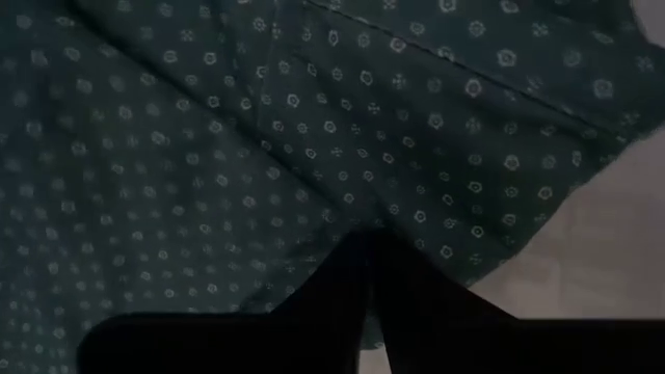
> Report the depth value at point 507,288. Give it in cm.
Point 507,288 lies at roughly 10.6 cm from the camera.
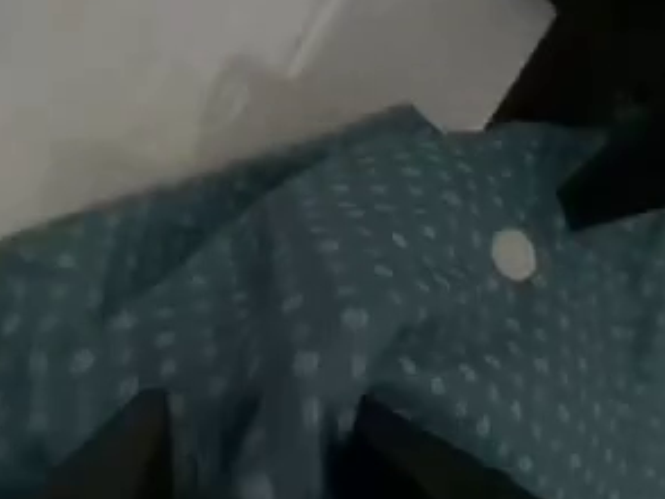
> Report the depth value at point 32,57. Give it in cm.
Point 32,57 lies at roughly 19.0 cm from the camera.
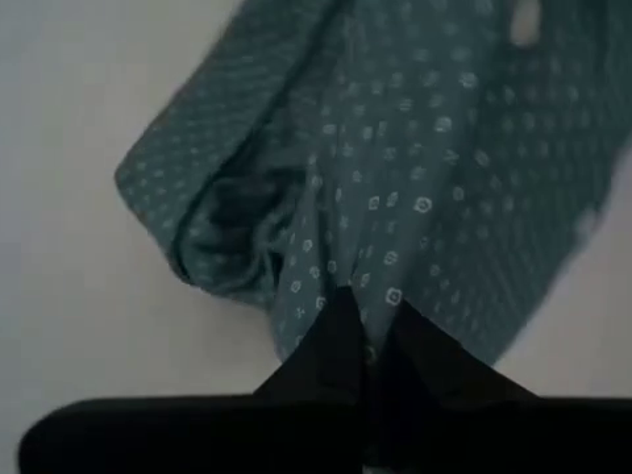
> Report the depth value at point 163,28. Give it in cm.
Point 163,28 lies at roughly 23.5 cm from the camera.
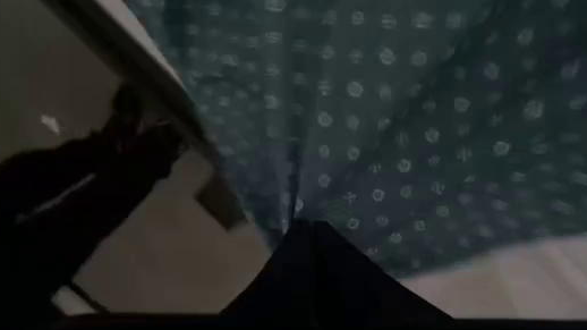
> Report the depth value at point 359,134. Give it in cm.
Point 359,134 lies at roughly 14.5 cm from the camera.
